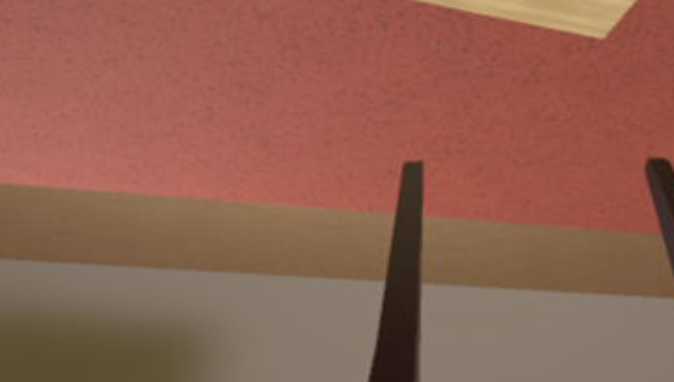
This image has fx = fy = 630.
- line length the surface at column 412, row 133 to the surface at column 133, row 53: 22.5 centimetres.
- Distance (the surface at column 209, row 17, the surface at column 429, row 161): 25.5 centimetres.
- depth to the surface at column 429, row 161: 59.6 centimetres.
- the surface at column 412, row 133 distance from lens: 54.6 centimetres.
